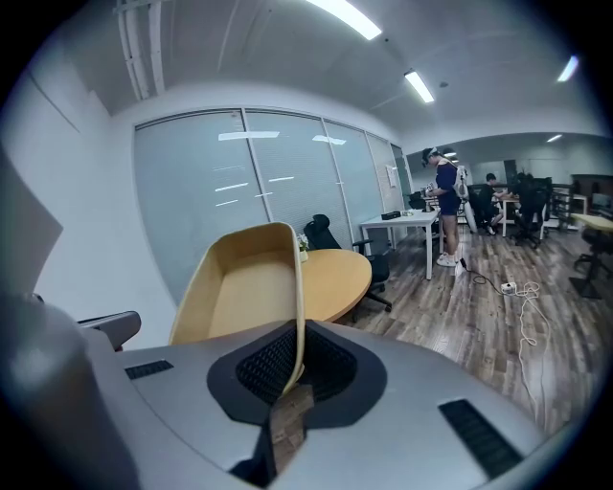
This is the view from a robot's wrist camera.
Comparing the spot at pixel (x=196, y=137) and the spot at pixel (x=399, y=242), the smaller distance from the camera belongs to the spot at pixel (x=196, y=137).
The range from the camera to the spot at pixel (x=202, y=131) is 0.92 m.
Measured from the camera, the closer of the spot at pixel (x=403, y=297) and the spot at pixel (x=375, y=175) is the spot at pixel (x=403, y=297).
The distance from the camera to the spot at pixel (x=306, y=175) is 1.53 m.
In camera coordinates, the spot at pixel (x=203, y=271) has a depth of 0.15 m.
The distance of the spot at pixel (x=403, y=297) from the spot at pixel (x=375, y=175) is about 2.07 m.
